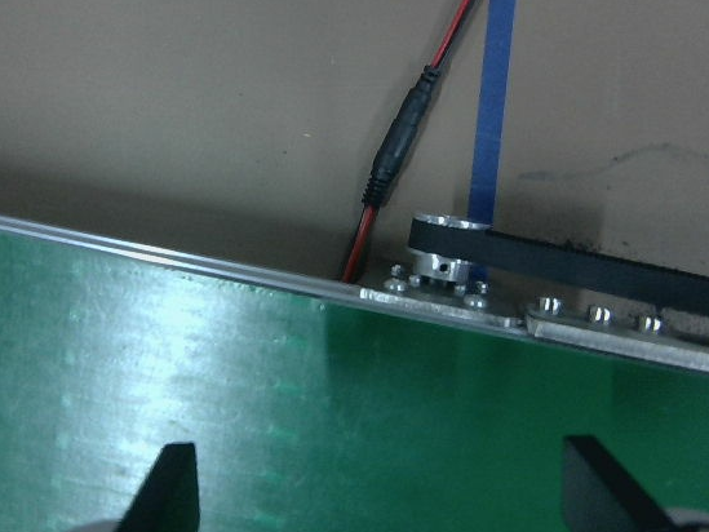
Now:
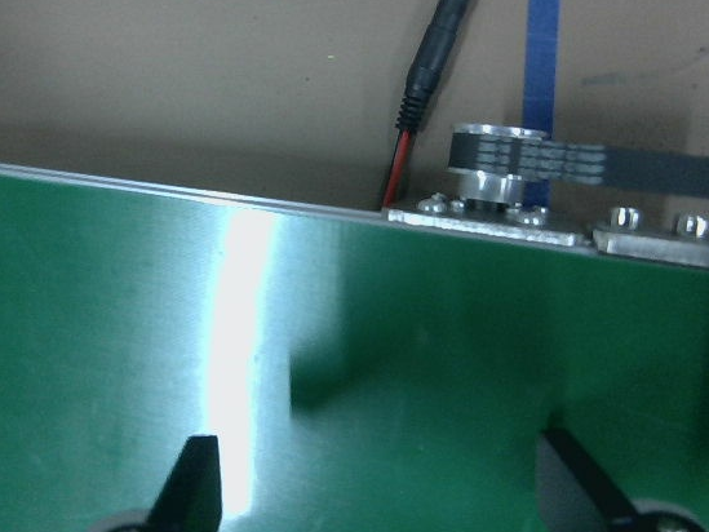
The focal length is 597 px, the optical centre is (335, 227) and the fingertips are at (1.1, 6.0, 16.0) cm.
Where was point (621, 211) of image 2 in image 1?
[547, 300]
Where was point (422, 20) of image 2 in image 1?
[389, 112]
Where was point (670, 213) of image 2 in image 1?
[584, 302]
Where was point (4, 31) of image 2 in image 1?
out of view
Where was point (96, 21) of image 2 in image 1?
[88, 81]
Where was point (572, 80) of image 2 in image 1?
[511, 174]
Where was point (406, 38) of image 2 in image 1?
[374, 125]
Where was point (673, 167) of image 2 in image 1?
[588, 267]
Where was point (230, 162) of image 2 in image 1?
[209, 220]
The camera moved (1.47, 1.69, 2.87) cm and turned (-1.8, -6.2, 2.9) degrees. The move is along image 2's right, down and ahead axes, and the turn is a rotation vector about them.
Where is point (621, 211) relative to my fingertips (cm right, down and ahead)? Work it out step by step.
Same point in image 1: (547, 300)
Lens distortion: small
Corrected for the turn = (547, 300) rotated by (1.8, 6.2, -2.9) degrees = (625, 271)
Parallax in y = 271 − 211 = 60 px
Pixels from centre = 271 − 227 = 44 px
Depth = (focal length × move down − pixels from centre × move ahead) ÷ parallax = (597 × 1.69 − 44 × 2.87) ÷ 60 = (1008.93 − 126.28) ÷ 60 = 882.65 ÷ 60 = 14.7 cm
Right of the camera = (x − centre x) × depth ÷ focal length = (621 − 335) × 14.7 ÷ 597 = 7.0 cm
Down from the camera = (y − centre y) × depth ÷ focal length = (211 − 227) × 14.7 ÷ 597 = -0.4 cm
Offset = (right, down, depth) − fingertips = (7.0, -0.4, 14.7) − (1.1, 6.0, 16.0) = (5.9, -6.4, -1.3) cm
Between the fingers? no
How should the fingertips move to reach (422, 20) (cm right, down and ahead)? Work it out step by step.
Same point in image 1: (389, 112)
Lens distortion: small
Corrected for the turn = (389, 112) rotated by (1.8, 6.2, -2.9) degrees = (449, 86)
Parallax in y = 86 − 20 = 66 px
Pixels from centre = 86 − 227 = -141 px
Depth = (focal length × move down − pixels from centre × move ahead) ÷ parallax = (597 × 1.69 − (-141) × 2.87) ÷ 66 = (1008.93 − (-404.67)) ÷ 66 = 1413.6 ÷ 66 = 21.4 cm
Right of the camera = (x − centre x) × depth ÷ focal length = (422 − 335) × 21.4 ÷ 597 = 3.1 cm
Down from the camera = (y − centre y) × depth ÷ focal length = (20 − 227) × 21.4 ÷ 597 = -7.4 cm
Offset = (right, down, depth) − fingertips = (3.1, -7.4, 21.4) − (1.1, 6.0, 16.0) = (2.0, -13.4, 5.4) cm
Between the fingers? no
